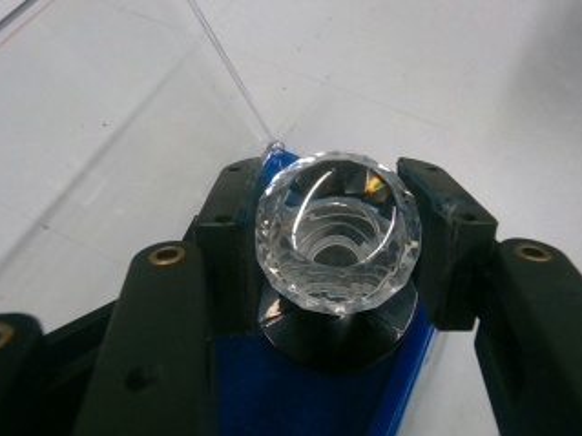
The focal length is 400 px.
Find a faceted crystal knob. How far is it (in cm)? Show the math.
Pixel: (338, 221)
Opposite edges: (338, 152), (338, 314)
Span in the image = 314 − 152 = 162 px
Real span ≈ 4.0 cm
Distance = focal length × real span ÷ span in the image = 400 × 4.0 ÷ 162 = 9.9 cm
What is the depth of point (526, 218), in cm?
16.5
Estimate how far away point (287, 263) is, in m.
0.095
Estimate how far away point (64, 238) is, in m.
0.159
